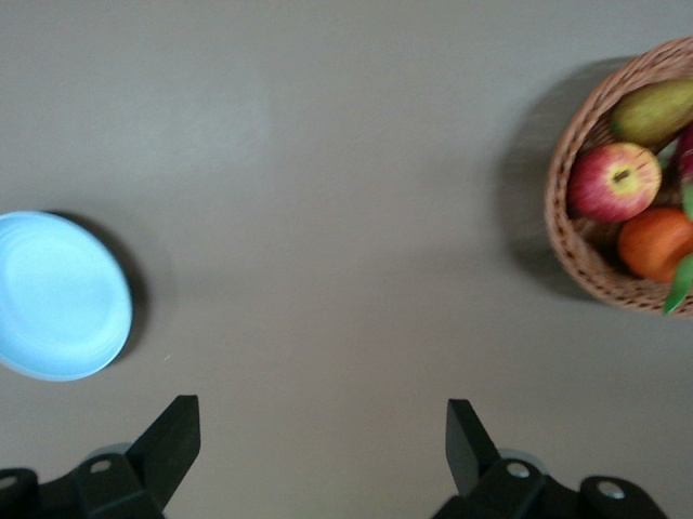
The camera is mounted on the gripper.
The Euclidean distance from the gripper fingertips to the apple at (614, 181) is 13.3 in.
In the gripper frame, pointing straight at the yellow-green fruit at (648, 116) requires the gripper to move up.
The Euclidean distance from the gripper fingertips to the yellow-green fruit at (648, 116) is 14.8 in.
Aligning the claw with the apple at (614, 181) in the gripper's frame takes 9.4 in right and 4.6 in up.
